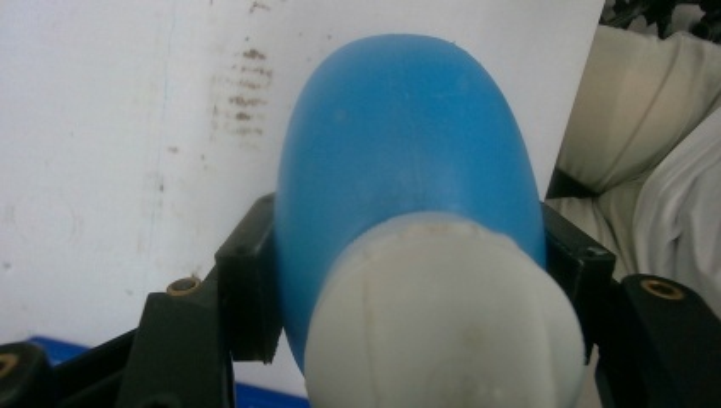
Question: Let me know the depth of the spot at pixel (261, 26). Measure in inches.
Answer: ~10 in.

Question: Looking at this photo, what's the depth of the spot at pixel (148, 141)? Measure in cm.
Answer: ~28 cm.

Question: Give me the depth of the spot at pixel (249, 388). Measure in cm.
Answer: ~31 cm.

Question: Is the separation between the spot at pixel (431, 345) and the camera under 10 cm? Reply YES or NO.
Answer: YES.

